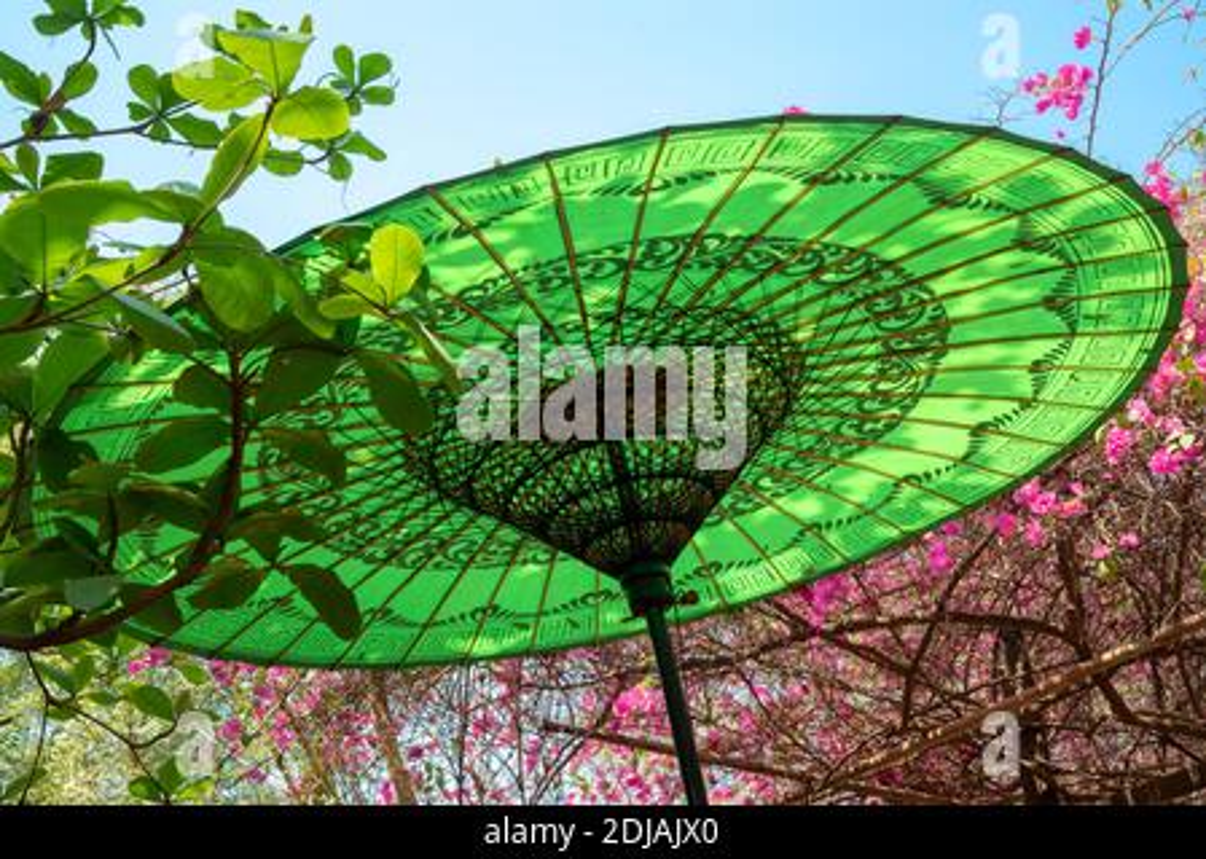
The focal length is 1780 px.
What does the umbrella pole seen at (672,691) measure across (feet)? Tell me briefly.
Roughly 0.1 feet.
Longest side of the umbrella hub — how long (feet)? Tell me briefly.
around 2.1 feet
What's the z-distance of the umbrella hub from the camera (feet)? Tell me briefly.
9.6 feet.
